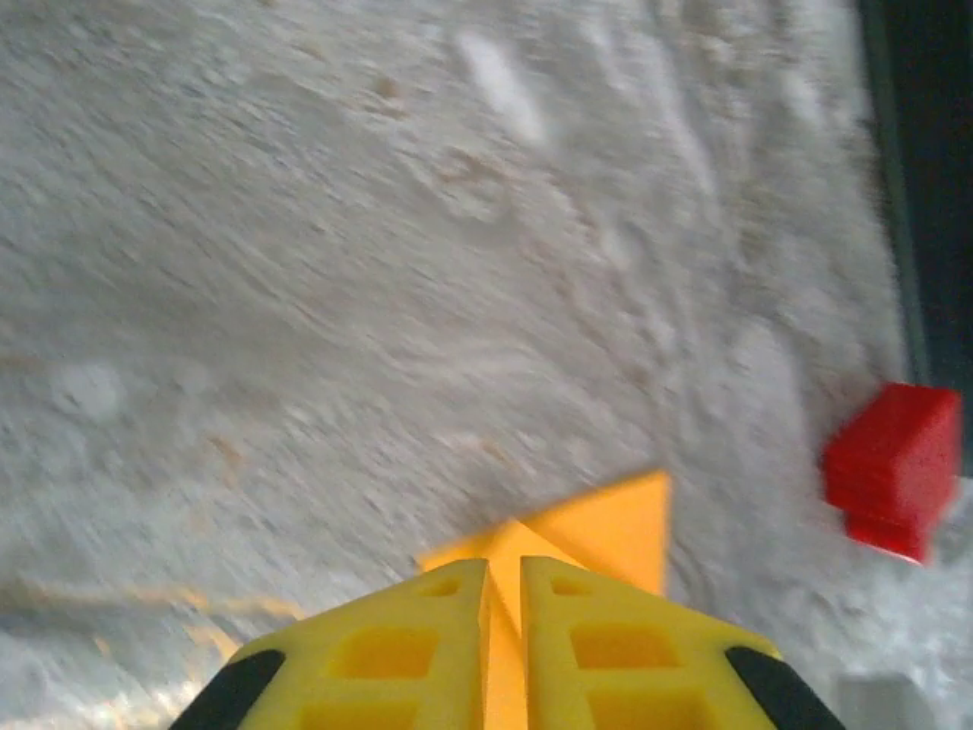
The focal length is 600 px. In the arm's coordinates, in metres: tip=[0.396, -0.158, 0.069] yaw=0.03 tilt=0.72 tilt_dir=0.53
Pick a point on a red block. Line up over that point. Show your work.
Red block: at (890, 464)
Where the gripper would land: (349, 492)
Gap right in the picture ≈ 0.240 m
Gap up in the picture ≈ -0.031 m (measured in the arm's xy plane; from this camera angle, the point appears above the landing spot)
Picture right, in the arm's axes = (cos(yaw), sin(yaw)) = (cos(0.03), sin(0.03)) = (1.000, 0.030)
Picture up, in the arm's axes = (-sin(yaw), cos(yaw)) = (-0.030, 1.000)
Move = gap right * picture right + gap up * picture up = 0.240 * (1.000, 0.030) + (-0.031) * (-0.030, 1.000) = (0.241, -0.024) m
Goal = tip + move = (0.396, -0.158) + (0.241, -0.024) = (0.637, -0.182) m
Length of the move = sqrt(0.241^2 + (-0.024)^2) = 0.242 m
Lined up to begin with (within 0.02 m)? 0.242 >= 0.02, so no
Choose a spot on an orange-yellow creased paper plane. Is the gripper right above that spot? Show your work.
Orange-yellow creased paper plane: at (605, 531)
Where the gripper would land: (349, 492)
Gap right in the picture ≈ 0.087 m
Gap up in the picture ≈ -0.032 m
Picture right, in the arm's axes = (cos(yaw), sin(yaw)) = (cos(0.03), sin(0.03)) = (1.000, 0.030)
Picture up, in the arm's axes = (-sin(yaw), cos(yaw)) = (-0.030, 1.000)
Move = gap right * picture right + gap up * picture up = 0.087 * (1.000, 0.030) + (-0.032) * (-0.030, 1.000) = (0.088, -0.029) m
Goal = tip + move = (0.396, -0.158) + (0.088, -0.029) = (0.484, -0.187) m
Length of the move = sqrt(0.088^2 + (-0.029)^2) = 0.093 m
Lined up (within 0.02 m)? 0.093 >= 0.02, so no
